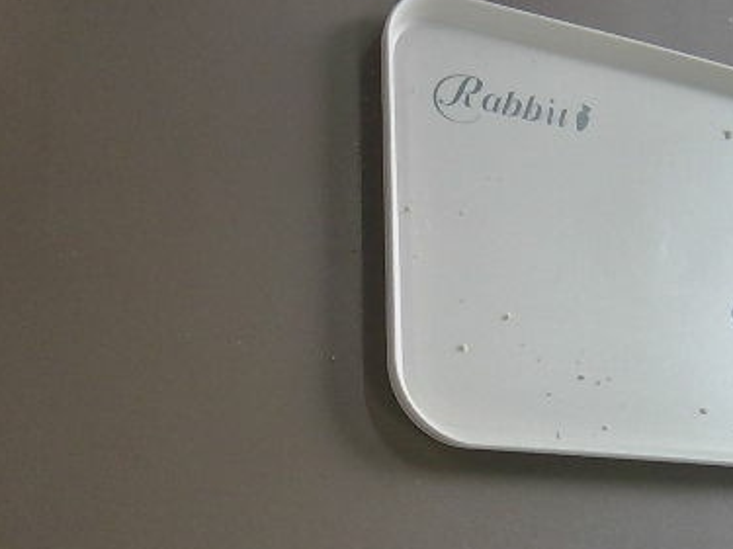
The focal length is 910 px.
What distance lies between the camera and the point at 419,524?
13.80 inches

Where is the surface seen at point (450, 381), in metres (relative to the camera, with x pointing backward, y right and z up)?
(-0.379, 0.035, -0.045)

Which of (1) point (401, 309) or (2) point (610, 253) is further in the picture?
(2) point (610, 253)

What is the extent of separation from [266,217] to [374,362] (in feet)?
0.244

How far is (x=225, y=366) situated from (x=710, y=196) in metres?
0.277

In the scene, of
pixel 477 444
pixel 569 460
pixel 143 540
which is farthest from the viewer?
pixel 569 460

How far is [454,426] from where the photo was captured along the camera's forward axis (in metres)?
0.371

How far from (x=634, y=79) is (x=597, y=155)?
5.9 cm

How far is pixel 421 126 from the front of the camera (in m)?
0.425

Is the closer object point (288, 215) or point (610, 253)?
point (288, 215)

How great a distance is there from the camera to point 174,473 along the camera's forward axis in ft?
1.064

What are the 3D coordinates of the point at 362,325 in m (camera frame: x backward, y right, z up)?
(-0.375, -0.002, -0.021)

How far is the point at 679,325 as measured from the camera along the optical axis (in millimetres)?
436

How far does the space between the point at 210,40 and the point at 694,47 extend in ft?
0.912

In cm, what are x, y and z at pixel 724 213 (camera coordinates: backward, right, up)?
(-47.6, 18.6, 3.1)

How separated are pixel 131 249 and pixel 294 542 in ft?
0.419

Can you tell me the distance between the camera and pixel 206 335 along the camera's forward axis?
349 mm

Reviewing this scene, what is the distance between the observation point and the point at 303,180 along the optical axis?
0.392 meters

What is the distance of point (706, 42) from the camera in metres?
0.525

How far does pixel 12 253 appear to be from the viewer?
334mm

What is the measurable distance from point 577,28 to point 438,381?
0.210m

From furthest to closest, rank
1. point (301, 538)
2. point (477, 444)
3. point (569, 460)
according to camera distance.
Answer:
point (569, 460)
point (477, 444)
point (301, 538)

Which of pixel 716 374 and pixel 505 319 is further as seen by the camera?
pixel 716 374
